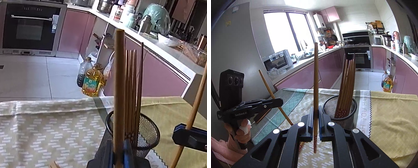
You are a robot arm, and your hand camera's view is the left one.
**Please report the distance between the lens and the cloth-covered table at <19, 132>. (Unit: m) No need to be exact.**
0.29 m.

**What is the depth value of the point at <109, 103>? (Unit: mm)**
444 mm.

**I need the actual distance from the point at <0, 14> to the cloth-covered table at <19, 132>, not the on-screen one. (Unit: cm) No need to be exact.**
219 cm.

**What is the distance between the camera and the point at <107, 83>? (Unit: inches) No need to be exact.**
67 in.

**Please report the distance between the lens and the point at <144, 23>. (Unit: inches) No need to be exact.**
55 in.

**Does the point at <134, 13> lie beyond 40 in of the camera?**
Yes.

